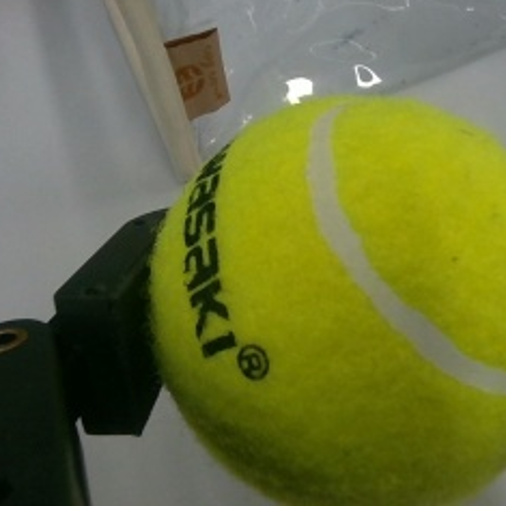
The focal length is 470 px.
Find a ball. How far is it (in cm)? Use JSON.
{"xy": [362, 302], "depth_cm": 5.9}
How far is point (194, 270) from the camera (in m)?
0.067
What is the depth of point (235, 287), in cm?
6.3
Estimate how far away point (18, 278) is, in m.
0.179
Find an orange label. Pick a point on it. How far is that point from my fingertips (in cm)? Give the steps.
Where the fingertips would meet: at (348, 274), depth ~ 11.2 cm
Orange label: at (201, 74), depth ~ 14.9 cm
Ahead = object depth - fingertip depth = 14.9 - 11.2 = 3.7 cm
Right of the fingertips ~ -4.4 cm
Down from the fingertips ~ -6.2 cm
Distance = sqrt(ahead**2 + right**2 + down**2) = sqrt(3.7**2 + (-4.4)**2 + (-6.2)**2) = 8.5 cm
